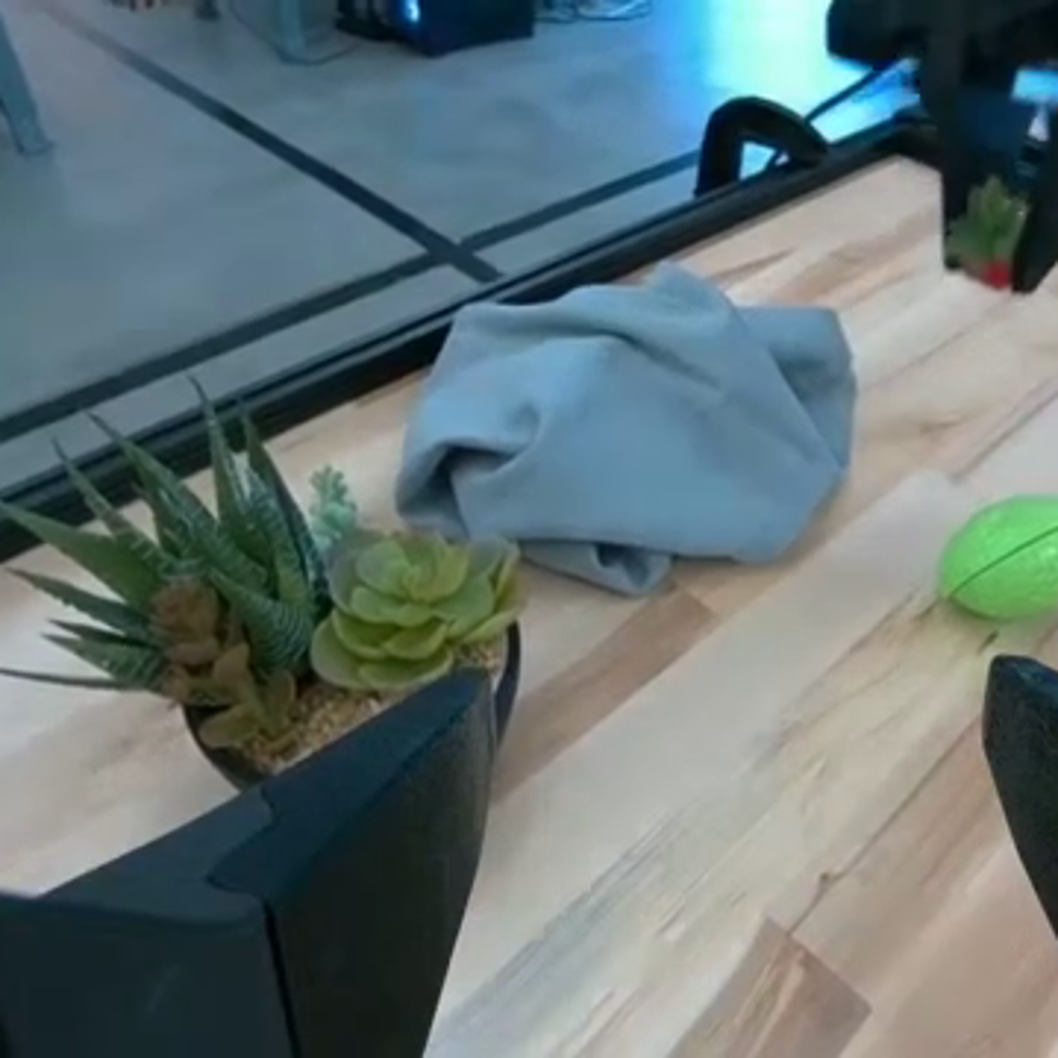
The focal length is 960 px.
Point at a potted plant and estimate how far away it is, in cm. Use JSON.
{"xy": [280, 618], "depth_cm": 26.0}
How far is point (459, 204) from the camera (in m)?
2.530
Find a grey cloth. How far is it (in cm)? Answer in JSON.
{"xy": [627, 439], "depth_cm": 39.3}
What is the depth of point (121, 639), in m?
0.265
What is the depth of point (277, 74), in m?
3.102
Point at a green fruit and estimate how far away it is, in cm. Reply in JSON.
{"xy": [1021, 559], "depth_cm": 37.9}
